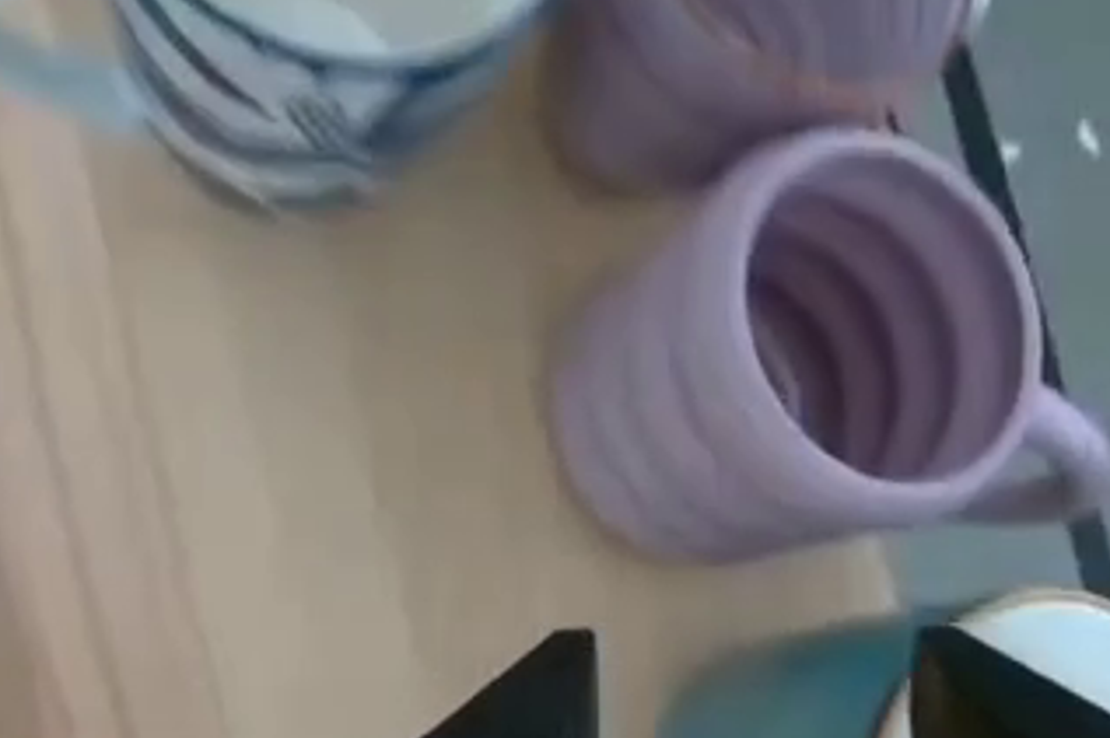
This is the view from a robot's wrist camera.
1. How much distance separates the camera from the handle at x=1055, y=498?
0.275 meters from the camera.
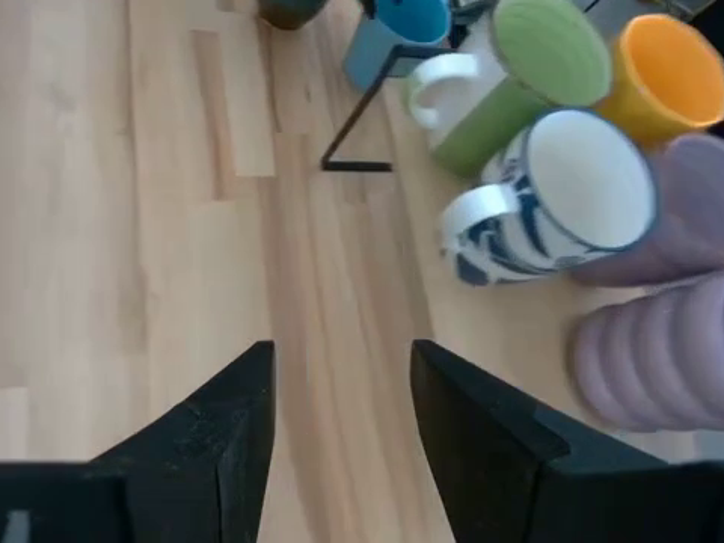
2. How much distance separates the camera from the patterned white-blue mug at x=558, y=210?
0.248 meters from the camera.
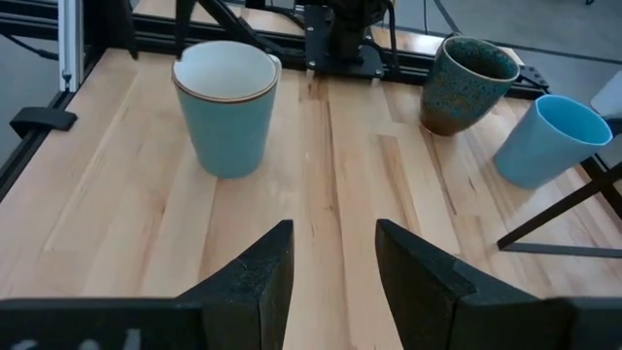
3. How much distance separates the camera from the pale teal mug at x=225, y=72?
0.287 meters from the camera.
